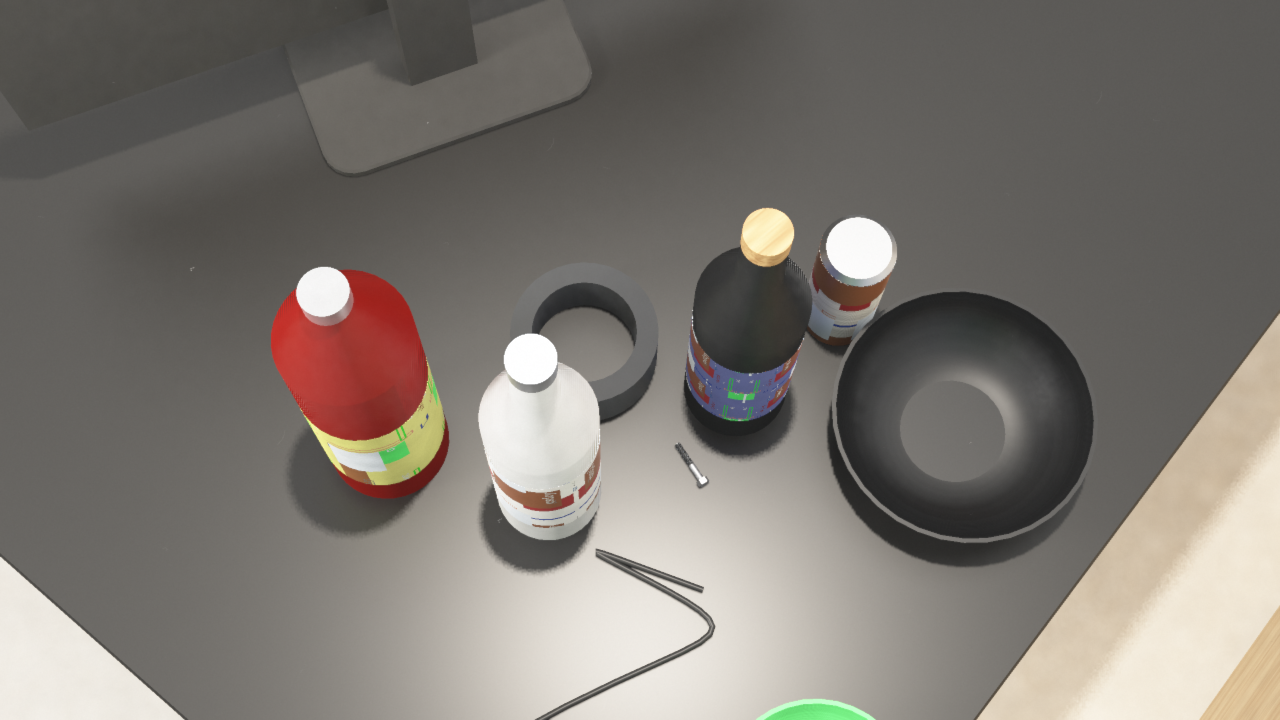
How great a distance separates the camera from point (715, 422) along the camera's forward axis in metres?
1.279

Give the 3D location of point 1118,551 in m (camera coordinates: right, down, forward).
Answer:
(0.599, 0.240, 2.210)

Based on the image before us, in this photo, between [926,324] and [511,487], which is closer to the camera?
[511,487]

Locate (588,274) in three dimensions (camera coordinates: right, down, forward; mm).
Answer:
(-38, -62, 1287)

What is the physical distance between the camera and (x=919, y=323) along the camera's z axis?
4.267 feet

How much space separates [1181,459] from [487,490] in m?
1.253

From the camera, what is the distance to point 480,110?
137.0 cm

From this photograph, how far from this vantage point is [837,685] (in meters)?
1.244

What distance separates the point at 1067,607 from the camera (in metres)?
2.187

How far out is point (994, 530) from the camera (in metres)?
1.245

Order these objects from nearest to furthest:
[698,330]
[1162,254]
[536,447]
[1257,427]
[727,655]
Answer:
1. [536,447]
2. [698,330]
3. [727,655]
4. [1162,254]
5. [1257,427]

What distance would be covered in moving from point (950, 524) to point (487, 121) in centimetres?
46.7

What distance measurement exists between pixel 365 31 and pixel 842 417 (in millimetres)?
486

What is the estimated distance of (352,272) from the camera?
1.077m

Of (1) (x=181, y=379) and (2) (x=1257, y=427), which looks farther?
(2) (x=1257, y=427)

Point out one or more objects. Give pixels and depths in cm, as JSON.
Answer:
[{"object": "can", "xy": [849, 277], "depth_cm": 119.8}]

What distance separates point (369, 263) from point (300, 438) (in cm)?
14.5

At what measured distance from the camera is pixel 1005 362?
1.307 m
